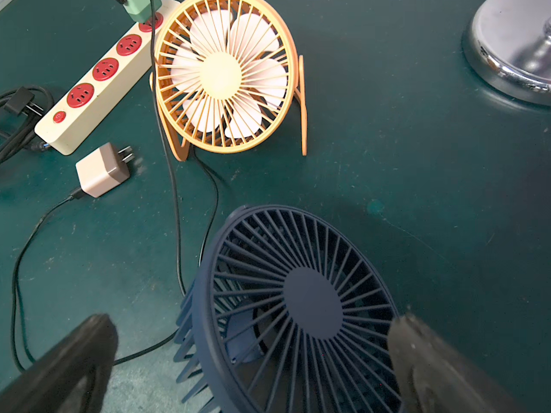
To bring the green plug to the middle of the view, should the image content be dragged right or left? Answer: right
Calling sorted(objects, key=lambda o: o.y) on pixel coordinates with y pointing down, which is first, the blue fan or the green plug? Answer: the green plug
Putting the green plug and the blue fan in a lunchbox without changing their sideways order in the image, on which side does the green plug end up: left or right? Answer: left
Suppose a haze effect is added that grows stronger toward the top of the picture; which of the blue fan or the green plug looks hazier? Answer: the green plug
